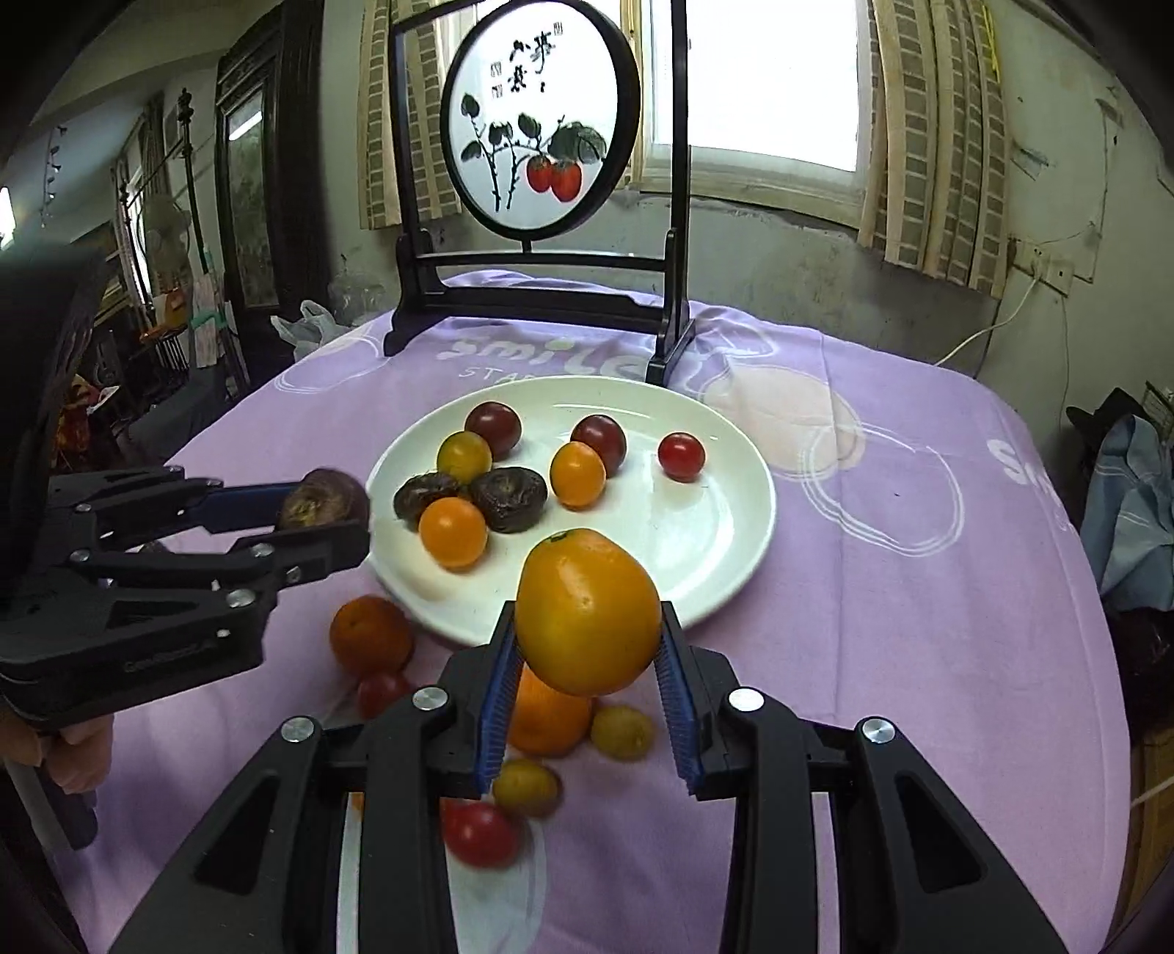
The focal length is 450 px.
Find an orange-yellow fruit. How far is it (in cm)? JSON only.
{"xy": [588, 604], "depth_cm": 9.5}
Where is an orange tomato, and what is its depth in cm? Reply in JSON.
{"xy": [454, 531], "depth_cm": 23.2}
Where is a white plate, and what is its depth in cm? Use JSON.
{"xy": [703, 534], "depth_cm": 26.6}
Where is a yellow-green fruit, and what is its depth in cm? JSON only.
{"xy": [527, 789], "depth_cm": 14.9}
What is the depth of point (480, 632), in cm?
19.1
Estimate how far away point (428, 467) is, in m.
0.31
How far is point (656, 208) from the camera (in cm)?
88.2
